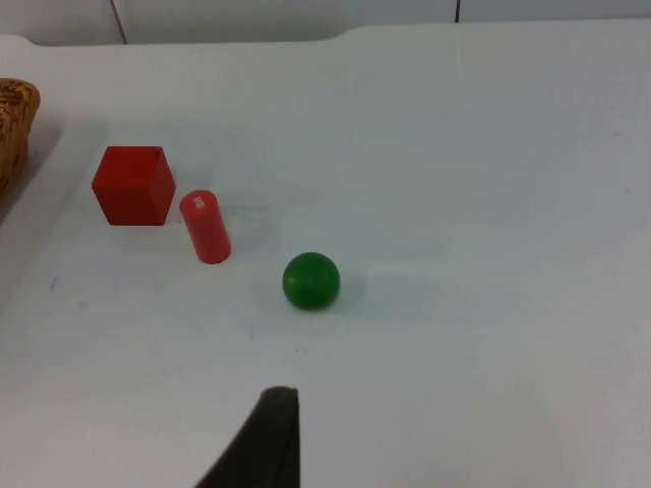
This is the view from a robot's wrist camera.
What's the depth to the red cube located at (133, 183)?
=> roughly 50.5 centimeters
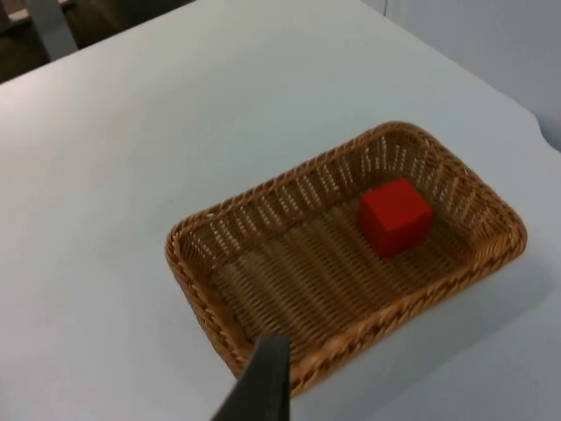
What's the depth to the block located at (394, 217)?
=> roughly 49.1 centimeters
